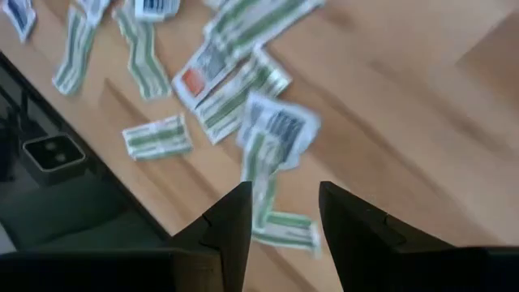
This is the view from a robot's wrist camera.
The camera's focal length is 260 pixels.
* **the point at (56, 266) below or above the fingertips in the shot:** Below
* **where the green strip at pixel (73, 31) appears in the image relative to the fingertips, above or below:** Above
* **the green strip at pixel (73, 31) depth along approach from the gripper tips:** 7.4 inches
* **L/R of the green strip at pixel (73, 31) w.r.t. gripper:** Left
